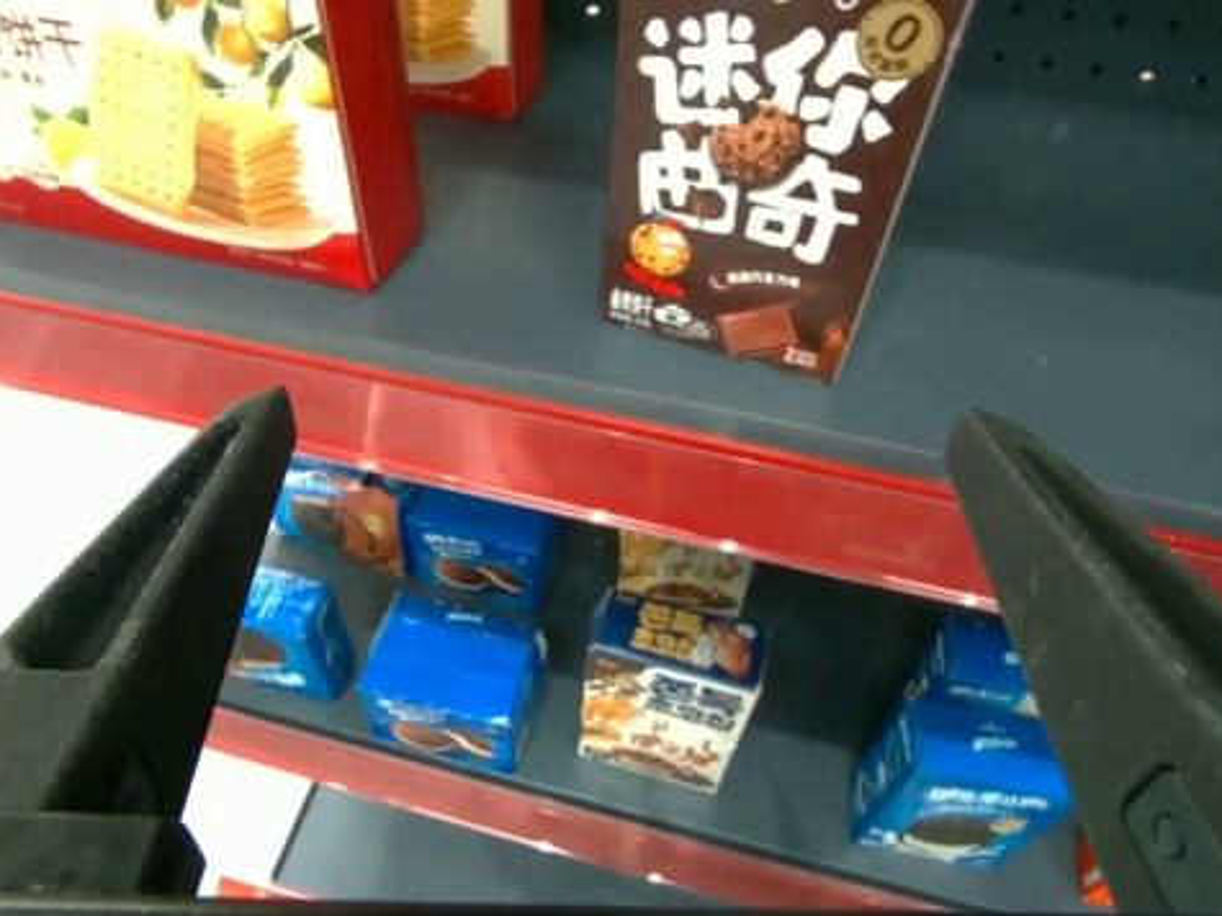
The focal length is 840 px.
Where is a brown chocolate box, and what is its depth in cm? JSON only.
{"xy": [773, 91], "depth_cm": 22.6}
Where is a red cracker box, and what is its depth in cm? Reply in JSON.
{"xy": [183, 127], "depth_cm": 28.1}
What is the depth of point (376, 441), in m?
0.31
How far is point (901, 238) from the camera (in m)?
0.35
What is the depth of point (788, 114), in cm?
22.9
